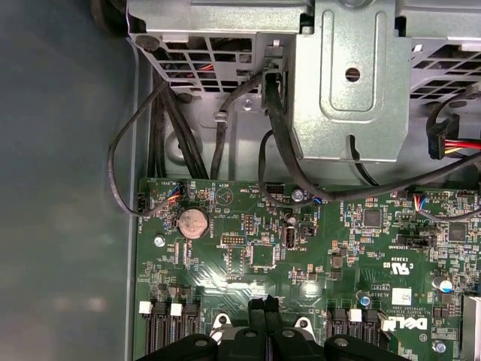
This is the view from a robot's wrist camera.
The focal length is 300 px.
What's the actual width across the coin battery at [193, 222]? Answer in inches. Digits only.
0.8
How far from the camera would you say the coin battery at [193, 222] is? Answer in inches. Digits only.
7.9
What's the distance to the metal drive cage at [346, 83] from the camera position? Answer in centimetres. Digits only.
12.3
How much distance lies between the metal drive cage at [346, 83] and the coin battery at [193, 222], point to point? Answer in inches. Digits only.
5.0
